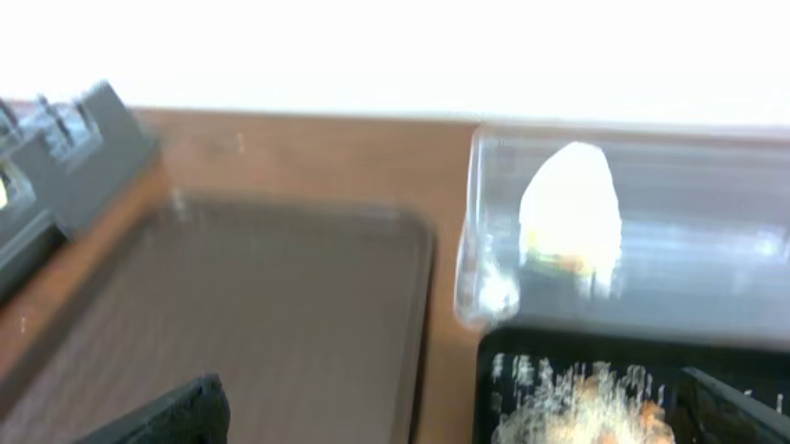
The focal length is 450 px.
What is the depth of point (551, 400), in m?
0.32
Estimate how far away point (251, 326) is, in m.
0.37
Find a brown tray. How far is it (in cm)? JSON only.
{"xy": [267, 293], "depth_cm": 38.9}
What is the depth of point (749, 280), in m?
0.40
